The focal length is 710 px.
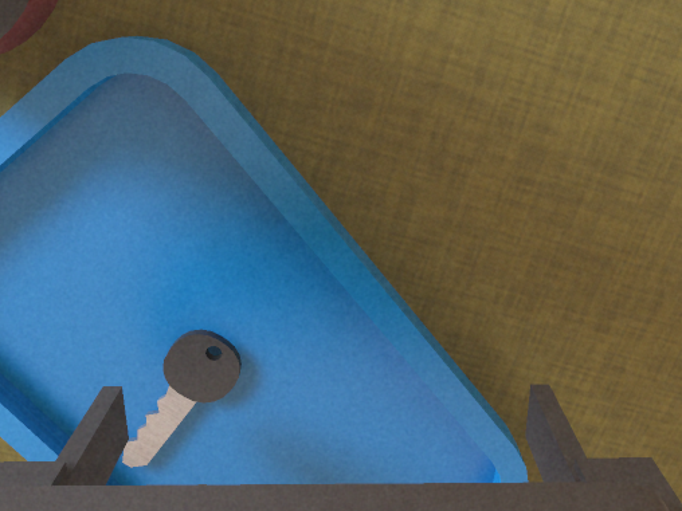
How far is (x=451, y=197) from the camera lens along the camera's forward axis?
6.68 inches

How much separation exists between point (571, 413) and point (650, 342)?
2.8 cm

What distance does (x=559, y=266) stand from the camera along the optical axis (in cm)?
17.5

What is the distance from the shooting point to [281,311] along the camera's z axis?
0.176 m

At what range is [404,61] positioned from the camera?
160mm

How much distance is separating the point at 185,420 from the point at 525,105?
0.378 feet

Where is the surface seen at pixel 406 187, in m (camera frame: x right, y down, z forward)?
(0.015, -0.016, 0.169)

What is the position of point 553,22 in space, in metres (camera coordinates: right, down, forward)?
(0.047, -0.052, 0.157)

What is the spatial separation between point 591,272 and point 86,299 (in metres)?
0.124

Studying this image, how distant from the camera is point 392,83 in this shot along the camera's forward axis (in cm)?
16.1

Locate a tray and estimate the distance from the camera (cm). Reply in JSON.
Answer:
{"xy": [159, 256], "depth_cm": 17.1}

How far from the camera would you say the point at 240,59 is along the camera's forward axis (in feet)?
0.525

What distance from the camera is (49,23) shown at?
0.158 m

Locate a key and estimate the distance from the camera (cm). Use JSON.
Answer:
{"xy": [185, 389], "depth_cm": 17.9}

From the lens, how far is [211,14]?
0.515 feet
